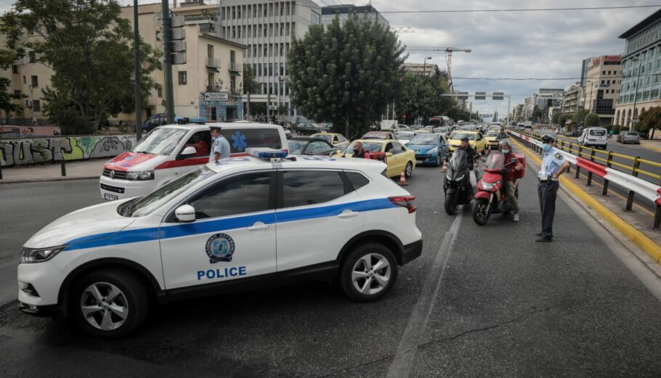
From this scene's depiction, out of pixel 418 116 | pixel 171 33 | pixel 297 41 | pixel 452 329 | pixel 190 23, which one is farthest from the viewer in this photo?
pixel 418 116

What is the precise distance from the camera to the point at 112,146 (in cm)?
2297

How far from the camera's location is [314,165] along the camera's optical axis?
15.9ft

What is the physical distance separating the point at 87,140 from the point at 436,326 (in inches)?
858

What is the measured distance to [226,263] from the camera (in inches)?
168

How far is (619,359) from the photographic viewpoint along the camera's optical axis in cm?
376

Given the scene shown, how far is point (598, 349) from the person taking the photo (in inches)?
155

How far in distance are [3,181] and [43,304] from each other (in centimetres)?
1347

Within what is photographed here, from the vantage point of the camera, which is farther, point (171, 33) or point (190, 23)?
point (190, 23)

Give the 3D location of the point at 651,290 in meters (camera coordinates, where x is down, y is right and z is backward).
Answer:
(1.26, 3.97, -5.40)

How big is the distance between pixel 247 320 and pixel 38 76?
6319 centimetres

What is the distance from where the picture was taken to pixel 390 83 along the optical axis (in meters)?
29.4

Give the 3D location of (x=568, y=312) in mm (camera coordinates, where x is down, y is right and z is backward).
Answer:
(1334, 2571, -4719)

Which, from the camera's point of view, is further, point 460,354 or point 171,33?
point 171,33

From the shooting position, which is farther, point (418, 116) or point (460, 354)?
point (418, 116)

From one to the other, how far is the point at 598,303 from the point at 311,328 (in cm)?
328

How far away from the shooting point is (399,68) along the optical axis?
3109cm

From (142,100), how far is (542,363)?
46.4 metres

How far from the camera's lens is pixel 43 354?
12.4 feet

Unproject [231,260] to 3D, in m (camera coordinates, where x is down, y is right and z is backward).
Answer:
(0.71, -0.97, -4.28)

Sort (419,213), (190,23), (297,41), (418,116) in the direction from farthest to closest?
(418,116) > (190,23) > (297,41) > (419,213)

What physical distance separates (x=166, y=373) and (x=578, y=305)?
4319 millimetres

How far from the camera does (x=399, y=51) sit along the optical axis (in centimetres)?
3019
